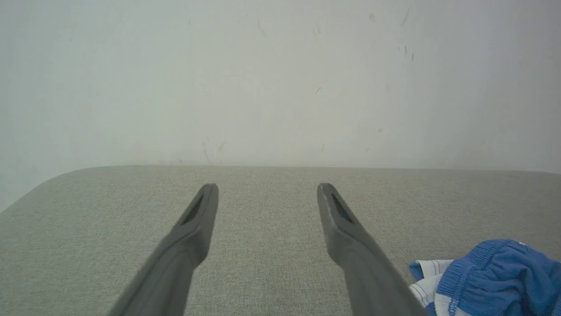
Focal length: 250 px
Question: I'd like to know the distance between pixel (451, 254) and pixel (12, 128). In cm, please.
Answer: 80.6

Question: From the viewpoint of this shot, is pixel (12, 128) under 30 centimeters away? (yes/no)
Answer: No.

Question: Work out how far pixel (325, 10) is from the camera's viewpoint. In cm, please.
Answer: 43.9

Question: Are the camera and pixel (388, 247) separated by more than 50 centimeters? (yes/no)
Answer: No.

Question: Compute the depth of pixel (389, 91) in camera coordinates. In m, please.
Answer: 0.520

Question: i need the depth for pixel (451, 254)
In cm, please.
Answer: 26.3

